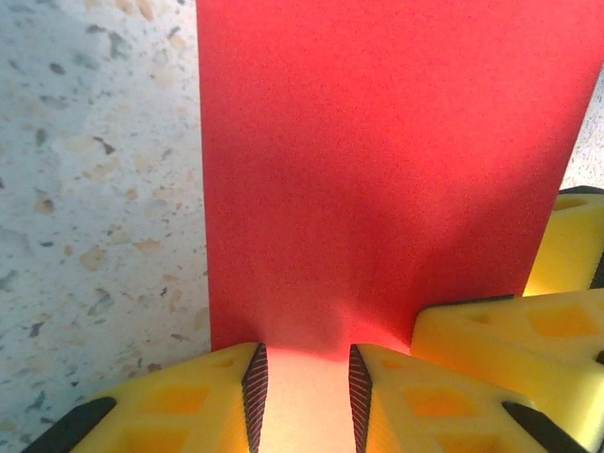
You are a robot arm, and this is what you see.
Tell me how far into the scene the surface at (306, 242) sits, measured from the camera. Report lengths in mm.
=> 82 millimetres.
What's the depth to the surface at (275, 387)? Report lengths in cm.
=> 9.4 centimetres.
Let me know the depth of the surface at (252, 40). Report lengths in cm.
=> 6.5 centimetres.
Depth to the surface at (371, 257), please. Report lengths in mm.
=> 90 millimetres.
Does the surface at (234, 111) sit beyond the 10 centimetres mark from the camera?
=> No.
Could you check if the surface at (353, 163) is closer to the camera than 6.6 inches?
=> Yes.
